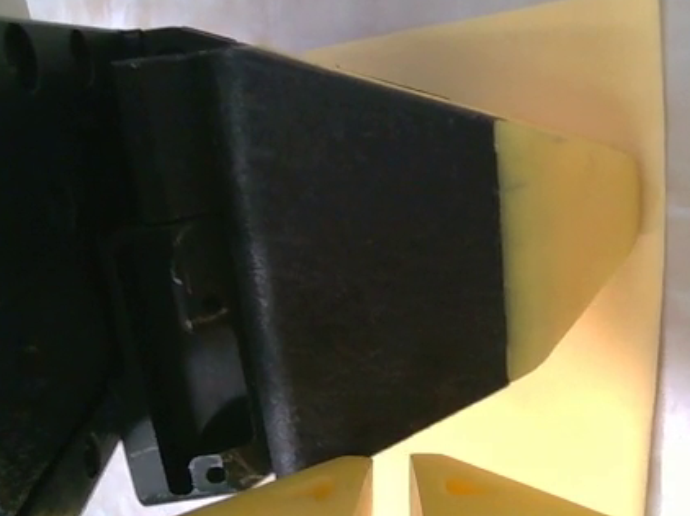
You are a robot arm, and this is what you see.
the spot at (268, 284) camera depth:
77 millimetres
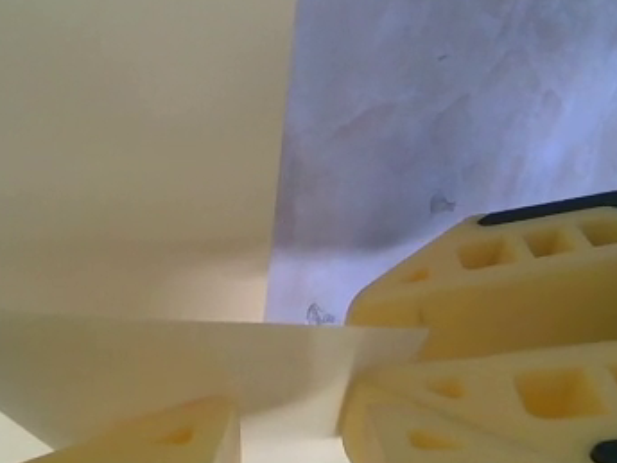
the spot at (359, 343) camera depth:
100 millimetres
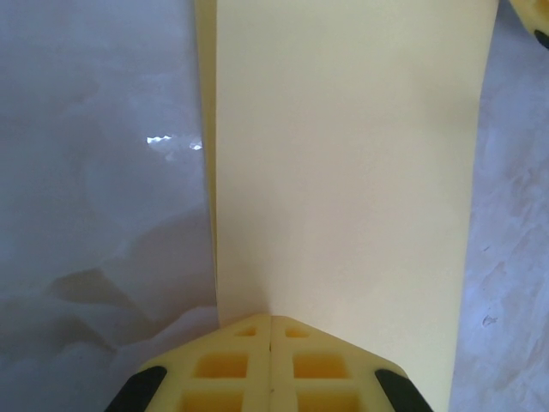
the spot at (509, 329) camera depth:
180 millimetres
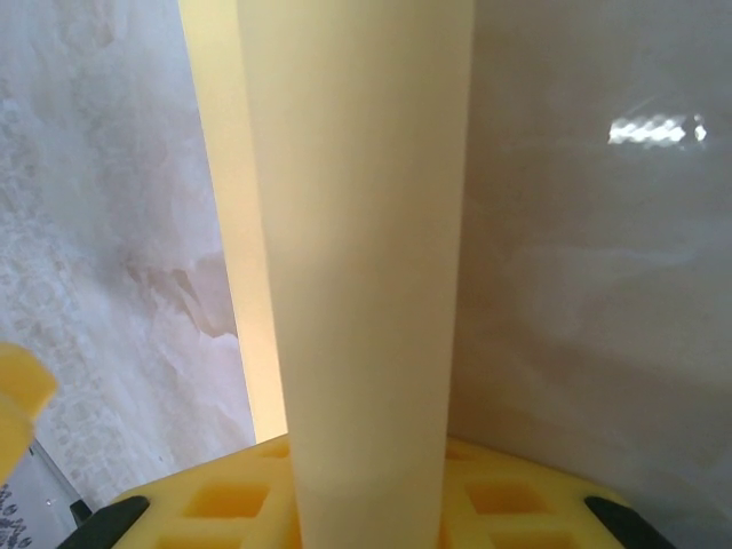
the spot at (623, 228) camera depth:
55 millimetres
